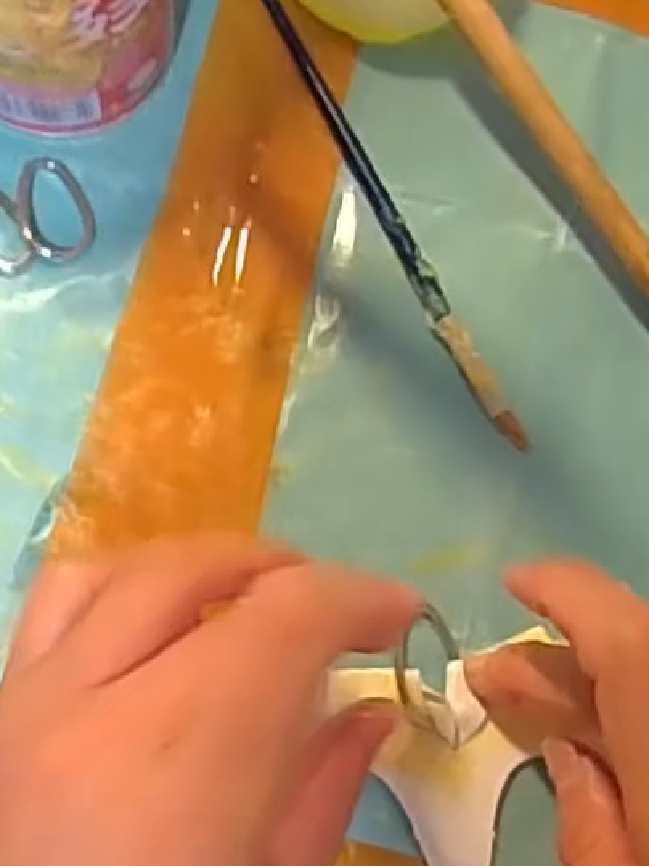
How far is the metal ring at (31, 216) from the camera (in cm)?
29.4
